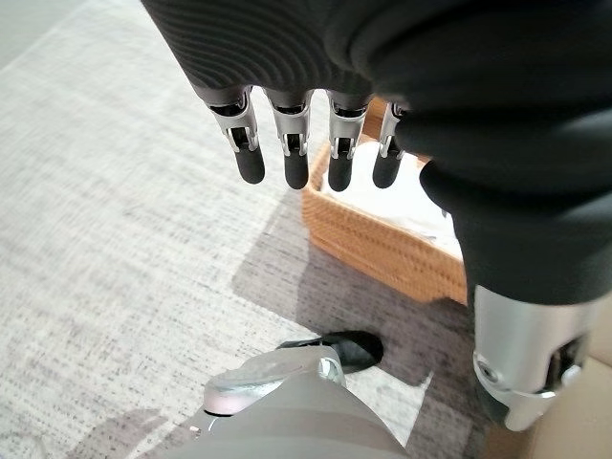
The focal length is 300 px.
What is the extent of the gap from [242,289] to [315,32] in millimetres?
515

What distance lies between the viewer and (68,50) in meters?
0.688

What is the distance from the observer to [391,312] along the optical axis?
0.559 m

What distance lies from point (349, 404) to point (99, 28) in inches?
38.03

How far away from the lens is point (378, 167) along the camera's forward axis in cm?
16.7

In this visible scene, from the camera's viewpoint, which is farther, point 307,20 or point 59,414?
point 59,414

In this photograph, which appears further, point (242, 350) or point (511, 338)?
point (242, 350)

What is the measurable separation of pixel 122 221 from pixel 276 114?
0.545 metres

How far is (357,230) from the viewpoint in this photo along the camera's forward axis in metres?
0.398

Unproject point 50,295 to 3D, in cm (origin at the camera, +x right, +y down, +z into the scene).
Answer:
(-44.9, 8.5, 51.5)

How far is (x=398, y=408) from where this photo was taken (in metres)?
0.508

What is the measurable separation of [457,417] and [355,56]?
60.6 cm

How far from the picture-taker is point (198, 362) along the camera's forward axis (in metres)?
0.500

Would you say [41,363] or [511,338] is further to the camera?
[41,363]

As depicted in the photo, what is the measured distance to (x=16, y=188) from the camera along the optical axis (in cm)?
57.3

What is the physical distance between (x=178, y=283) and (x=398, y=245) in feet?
1.276

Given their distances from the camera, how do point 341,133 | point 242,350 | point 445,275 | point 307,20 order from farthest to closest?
point 242,350 > point 445,275 > point 341,133 > point 307,20

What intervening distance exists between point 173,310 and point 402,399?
1.385 ft

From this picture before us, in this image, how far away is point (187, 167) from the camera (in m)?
0.617

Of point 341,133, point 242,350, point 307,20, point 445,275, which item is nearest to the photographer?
point 307,20

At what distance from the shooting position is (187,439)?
1.520 ft

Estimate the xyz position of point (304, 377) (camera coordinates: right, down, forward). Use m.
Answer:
(-0.007, 0.115, 0.263)

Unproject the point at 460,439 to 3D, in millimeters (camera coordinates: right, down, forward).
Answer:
(246, 321, 501)
